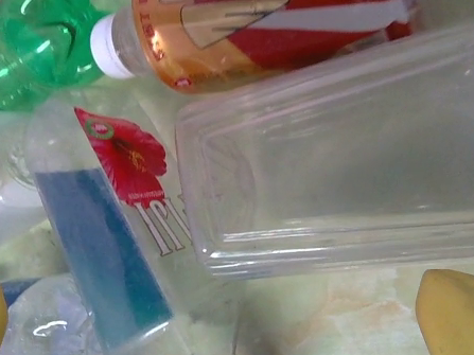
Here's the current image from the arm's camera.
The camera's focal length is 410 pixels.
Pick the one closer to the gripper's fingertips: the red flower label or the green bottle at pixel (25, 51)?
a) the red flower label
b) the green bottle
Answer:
a
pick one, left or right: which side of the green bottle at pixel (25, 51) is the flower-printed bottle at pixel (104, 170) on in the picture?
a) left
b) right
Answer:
b
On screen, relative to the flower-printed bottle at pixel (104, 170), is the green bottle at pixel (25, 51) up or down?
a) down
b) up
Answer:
b
